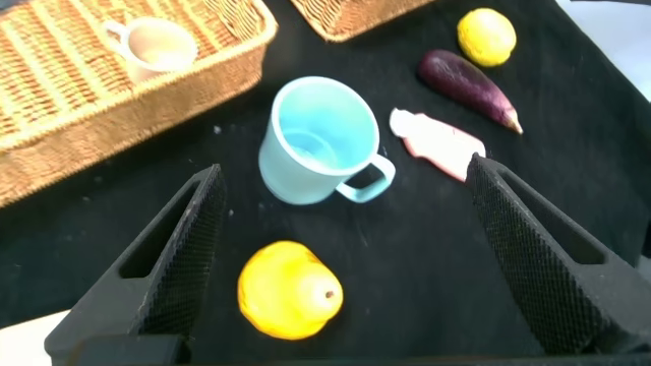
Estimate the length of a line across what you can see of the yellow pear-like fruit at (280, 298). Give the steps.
Actual size ≈ 6.4 cm
Edge pixels: (254, 325), (319, 260)
Apparent size = √((319 - 254)² + (325 - 260)²) = 92 px
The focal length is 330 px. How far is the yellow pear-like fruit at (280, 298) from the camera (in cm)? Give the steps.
Depth = focal length × actual size / apparent size = 330 × 6.4 / 92 = 23.0 cm
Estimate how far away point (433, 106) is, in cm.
41.7
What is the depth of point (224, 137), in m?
0.305
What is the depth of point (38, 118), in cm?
25.0
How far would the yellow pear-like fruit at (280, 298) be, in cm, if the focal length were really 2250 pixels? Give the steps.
Depth = focal length × actual size / apparent size = 2250 × 6.4 / 92 = 156.5 cm
